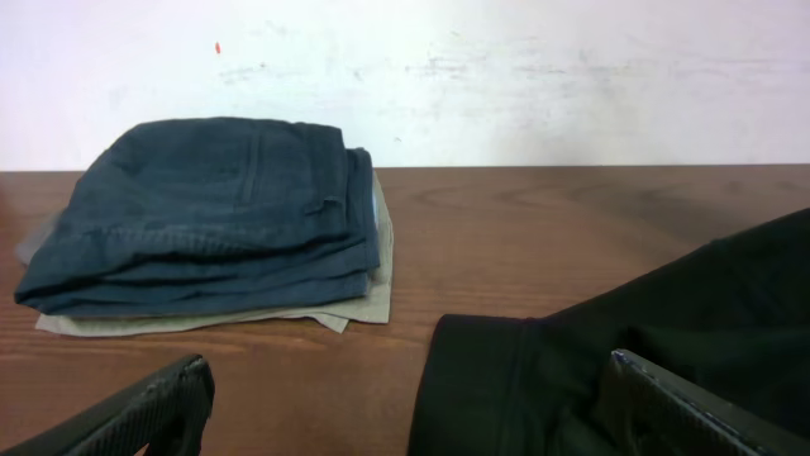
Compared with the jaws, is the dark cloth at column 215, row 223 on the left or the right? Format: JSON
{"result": "left"}
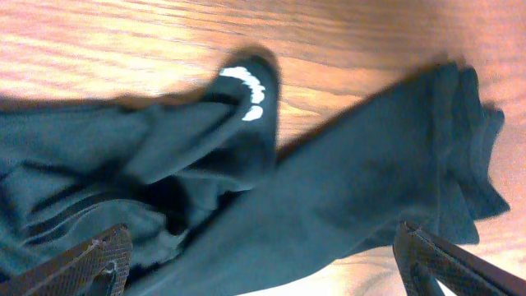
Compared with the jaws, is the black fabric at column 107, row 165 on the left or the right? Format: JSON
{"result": "left"}
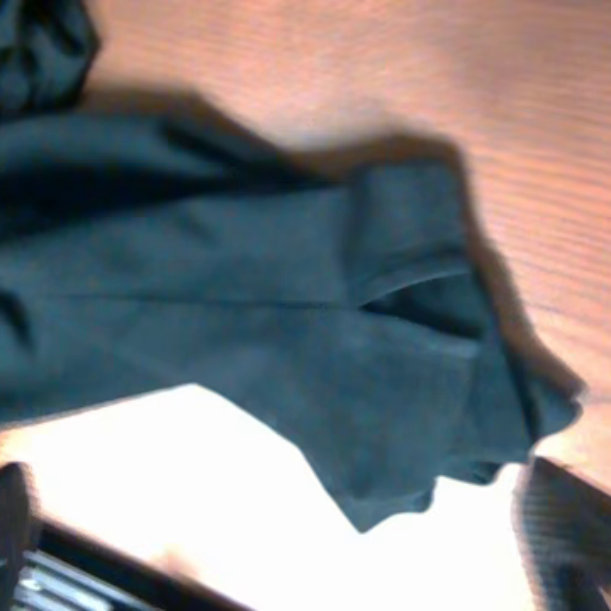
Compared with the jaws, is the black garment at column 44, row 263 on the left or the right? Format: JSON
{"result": "left"}
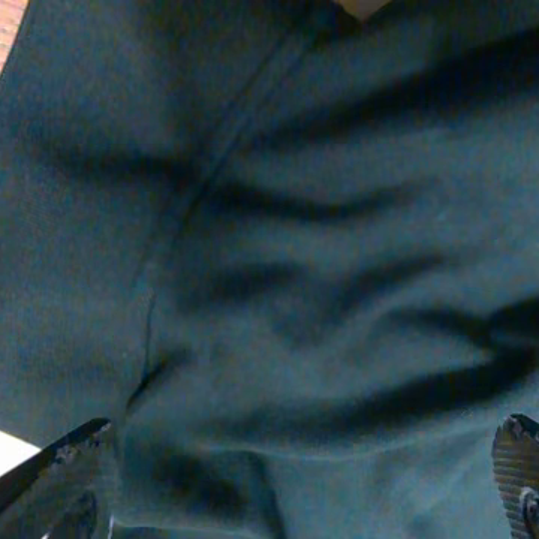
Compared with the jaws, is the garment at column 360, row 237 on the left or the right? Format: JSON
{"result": "right"}
